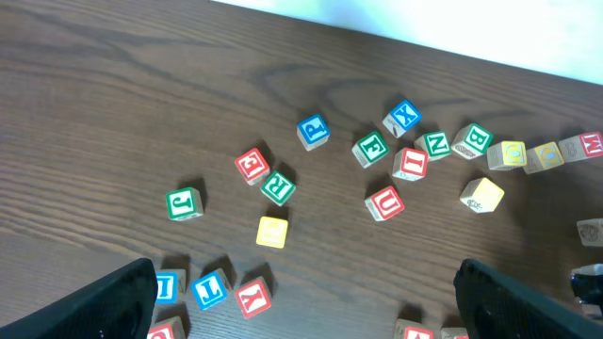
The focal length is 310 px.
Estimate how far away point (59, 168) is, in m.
0.365
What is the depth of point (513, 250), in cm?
37.5
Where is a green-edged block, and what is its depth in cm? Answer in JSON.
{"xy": [277, 187], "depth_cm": 34.4}
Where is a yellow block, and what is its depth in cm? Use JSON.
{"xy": [273, 226], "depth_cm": 33.5}
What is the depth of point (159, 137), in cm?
37.9
